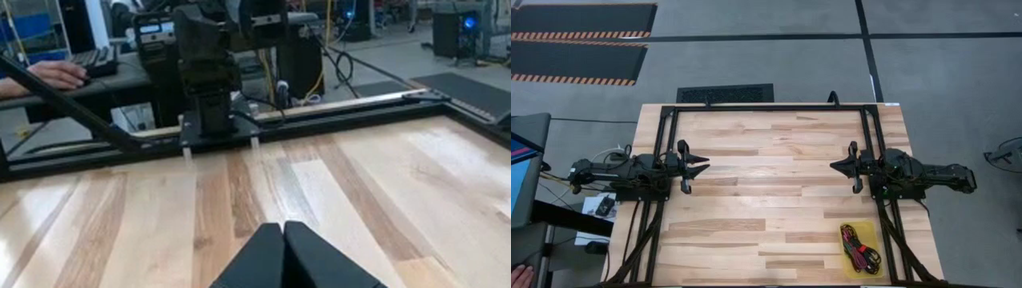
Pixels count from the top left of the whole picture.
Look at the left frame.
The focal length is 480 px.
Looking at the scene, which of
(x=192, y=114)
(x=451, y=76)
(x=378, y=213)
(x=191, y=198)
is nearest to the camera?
(x=378, y=213)

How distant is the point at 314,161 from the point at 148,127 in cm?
59.9

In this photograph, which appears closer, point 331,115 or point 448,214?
point 448,214

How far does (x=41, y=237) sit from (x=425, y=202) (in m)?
0.44

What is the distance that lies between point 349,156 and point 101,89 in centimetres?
66.2

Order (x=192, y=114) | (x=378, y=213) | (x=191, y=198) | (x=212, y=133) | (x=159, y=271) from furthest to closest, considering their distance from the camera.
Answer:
(x=192, y=114) → (x=212, y=133) → (x=191, y=198) → (x=378, y=213) → (x=159, y=271)

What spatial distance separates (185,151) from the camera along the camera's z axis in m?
0.75

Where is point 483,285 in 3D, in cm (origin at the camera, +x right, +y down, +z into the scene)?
(18.0, 11.2, 38.3)

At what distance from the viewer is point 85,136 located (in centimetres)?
94.8

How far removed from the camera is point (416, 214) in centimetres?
50.4

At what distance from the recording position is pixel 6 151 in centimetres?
77.3

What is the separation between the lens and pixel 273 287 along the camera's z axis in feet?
0.24

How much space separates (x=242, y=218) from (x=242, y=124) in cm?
26.9

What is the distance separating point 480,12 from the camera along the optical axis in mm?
4736

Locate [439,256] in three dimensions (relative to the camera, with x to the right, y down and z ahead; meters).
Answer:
(0.162, 0.100, 0.429)

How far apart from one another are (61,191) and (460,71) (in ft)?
14.49

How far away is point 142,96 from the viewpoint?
3.727 ft

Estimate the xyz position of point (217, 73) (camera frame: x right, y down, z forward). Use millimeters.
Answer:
(-56, -103, 709)

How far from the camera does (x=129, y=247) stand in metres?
0.51

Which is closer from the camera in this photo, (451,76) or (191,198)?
(191,198)

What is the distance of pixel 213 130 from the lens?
0.76m

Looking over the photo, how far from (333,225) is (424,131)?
0.31 m

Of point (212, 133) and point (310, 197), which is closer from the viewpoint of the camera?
point (310, 197)
